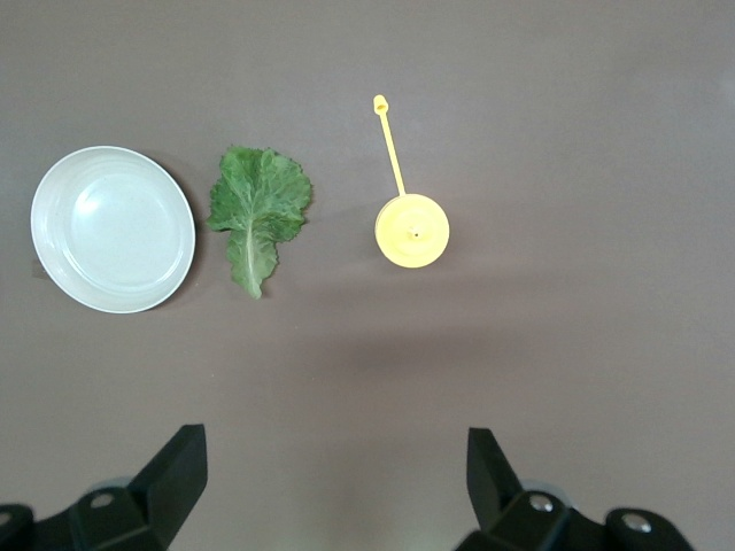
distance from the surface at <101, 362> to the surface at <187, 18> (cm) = 44
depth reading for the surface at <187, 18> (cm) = 51
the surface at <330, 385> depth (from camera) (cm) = 57
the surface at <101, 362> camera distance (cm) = 58
